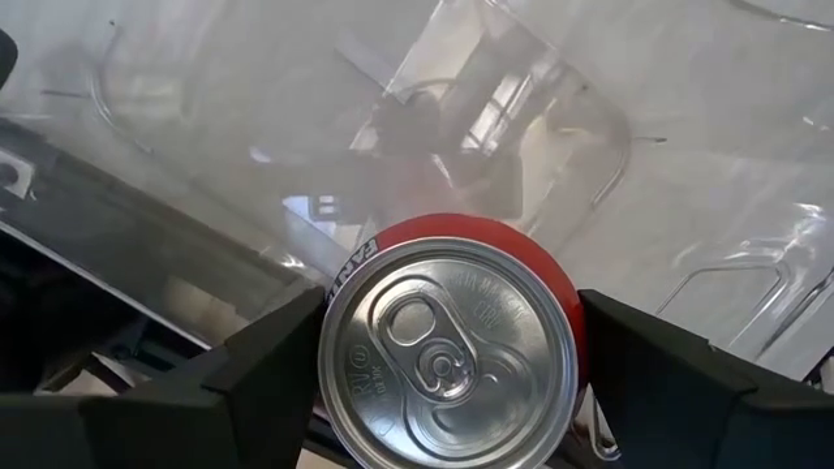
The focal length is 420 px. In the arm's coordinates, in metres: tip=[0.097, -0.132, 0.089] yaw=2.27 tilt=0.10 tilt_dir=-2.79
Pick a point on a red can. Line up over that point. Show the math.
Red can: pixel (450, 352)
Spot straight below the gripper: (459, 311)
Offset right in the picture ≈ -0.004 m
Offset up in the picture ≈ -0.002 m
Picture right, in the arm's axes = (cos(yaw), sin(yaw)) = (cos(2.27), sin(2.27)) = (-0.644, 0.765)
Picture up, in the arm's axes = (-sin(yaw), cos(yaw)) = (-0.765, -0.644)
Move = offset right * picture right + offset up * picture up = -0.004 * (-0.644, 0.765) + (-0.002) * (-0.765, -0.644) = (0.004, -0.002) m
Target = tip + move = (0.097, -0.132) + (0.004, -0.002) = (0.101, -0.134) m
Length of the move = sqrt(0.004^2 + (-0.002)^2) = 0.004 m
Already lined up (within 0.02 m)? 0.004 < 0.02, so yes
